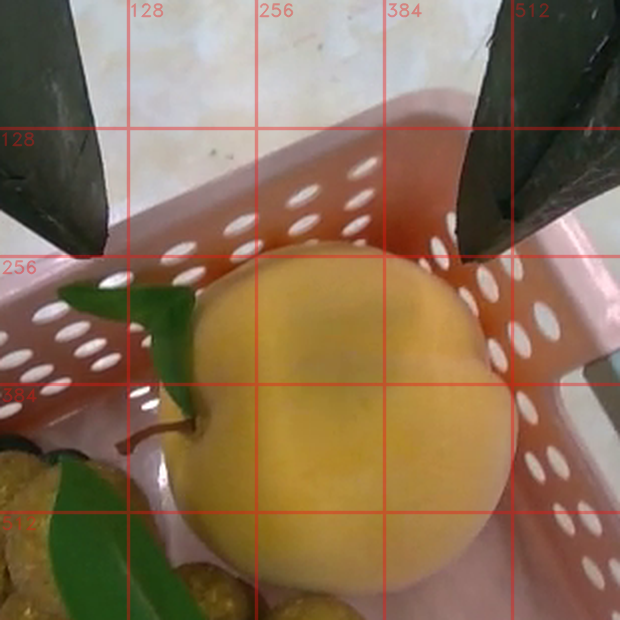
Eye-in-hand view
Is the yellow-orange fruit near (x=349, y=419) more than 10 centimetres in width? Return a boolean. False
